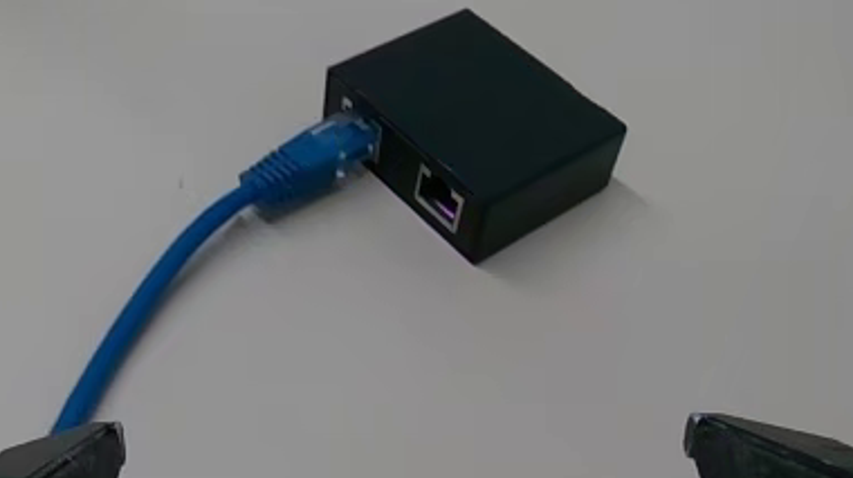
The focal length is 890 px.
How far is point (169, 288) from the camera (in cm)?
18.4
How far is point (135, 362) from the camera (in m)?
0.172
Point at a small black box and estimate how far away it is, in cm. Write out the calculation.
Pixel: (492, 149)
Edge pixels: (387, 45), (565, 210)
Span in the image = √((565 - 387)² + (210 - 45)²) = 243 px
True span ≈ 5.5 cm
Distance from the camera = focal length × true span / span in the image = 890 × 5.5 / 243 = 20.1 cm
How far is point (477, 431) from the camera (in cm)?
16.8
